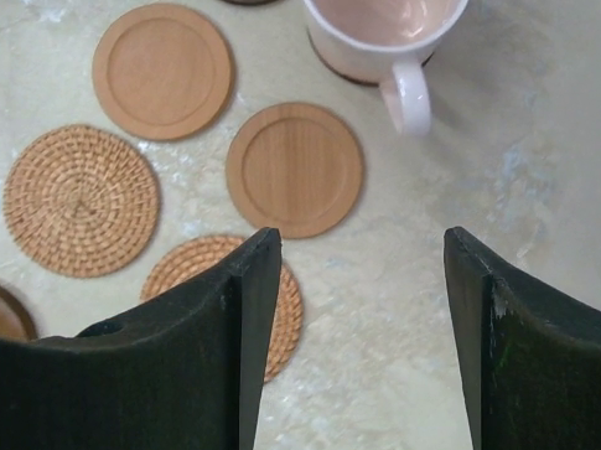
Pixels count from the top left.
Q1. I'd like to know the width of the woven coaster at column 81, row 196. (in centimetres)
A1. Approx. 10.0 cm.

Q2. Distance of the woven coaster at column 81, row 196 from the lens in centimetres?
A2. Approx. 31.5 cm.

